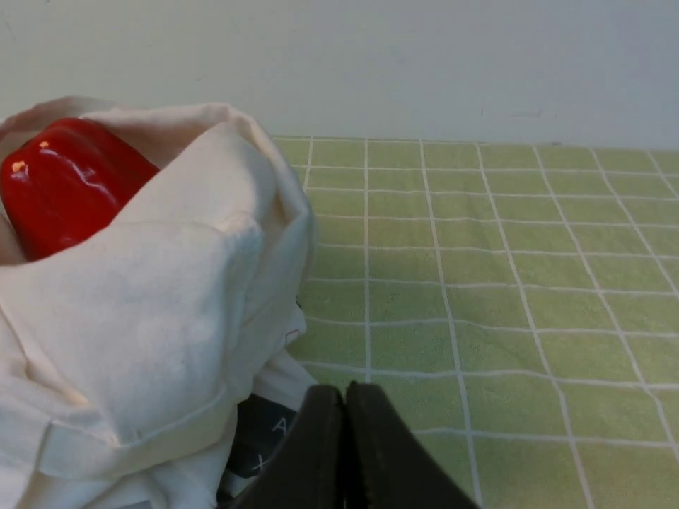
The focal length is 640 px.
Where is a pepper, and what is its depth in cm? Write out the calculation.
Position in the image: (76, 172)
Edge pixels: (12, 224), (123, 141)
Span in pixels = sqrt((123 - 12)^2 + (224 - 141)^2) = 139 px
Physical span: about 6.8 cm
Distance from the camera = focal length * physical span / span in pixels = 640 * 6.8 / 139 = 31.3 cm
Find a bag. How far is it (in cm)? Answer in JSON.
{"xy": [73, 363], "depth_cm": 20.1}
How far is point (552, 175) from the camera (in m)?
0.530
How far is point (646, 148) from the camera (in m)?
0.571
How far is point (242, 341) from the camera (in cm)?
23.1
